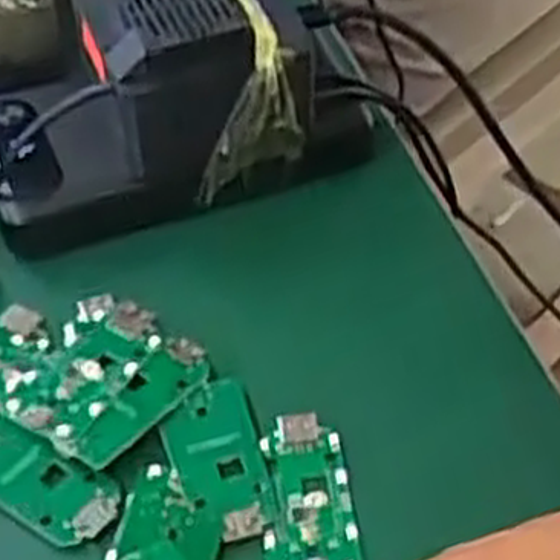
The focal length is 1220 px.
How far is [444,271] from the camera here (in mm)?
490

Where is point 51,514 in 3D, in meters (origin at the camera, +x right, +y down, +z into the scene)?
(-0.077, 0.080, 0.414)

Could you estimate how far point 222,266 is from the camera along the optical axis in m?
0.485

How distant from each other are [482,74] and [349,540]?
57.6 cm

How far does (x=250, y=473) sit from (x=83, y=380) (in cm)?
6.9

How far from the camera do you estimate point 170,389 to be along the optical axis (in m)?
0.443

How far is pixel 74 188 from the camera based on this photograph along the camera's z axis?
1.589 feet

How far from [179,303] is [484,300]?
0.122m

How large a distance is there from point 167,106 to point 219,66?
0.025m

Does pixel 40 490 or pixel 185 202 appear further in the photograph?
pixel 185 202

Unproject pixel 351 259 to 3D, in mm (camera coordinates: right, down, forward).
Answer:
(29, -8, 492)

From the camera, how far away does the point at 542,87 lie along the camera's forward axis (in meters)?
0.946

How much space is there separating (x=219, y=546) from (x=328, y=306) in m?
0.116

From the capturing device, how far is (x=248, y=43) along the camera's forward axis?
1.488 ft

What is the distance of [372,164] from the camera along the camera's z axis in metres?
0.524

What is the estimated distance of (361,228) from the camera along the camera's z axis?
0.504 m

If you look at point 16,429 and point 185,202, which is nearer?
point 16,429

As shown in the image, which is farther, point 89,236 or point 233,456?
point 89,236

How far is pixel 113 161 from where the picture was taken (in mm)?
477

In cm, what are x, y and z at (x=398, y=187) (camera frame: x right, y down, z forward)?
(5.0, -3.9, 51.7)

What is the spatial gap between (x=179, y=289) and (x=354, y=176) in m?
0.099
